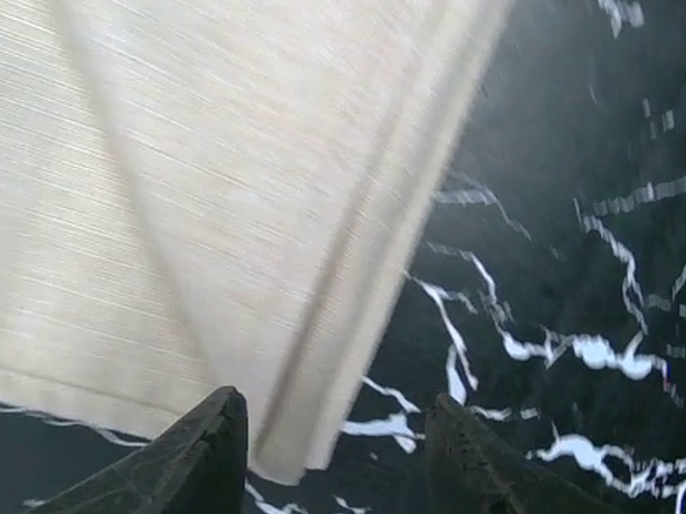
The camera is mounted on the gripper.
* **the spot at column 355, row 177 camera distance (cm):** 19.9
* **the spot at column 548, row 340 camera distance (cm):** 22.3
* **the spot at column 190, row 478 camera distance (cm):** 9.5
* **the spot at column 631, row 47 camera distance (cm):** 21.2
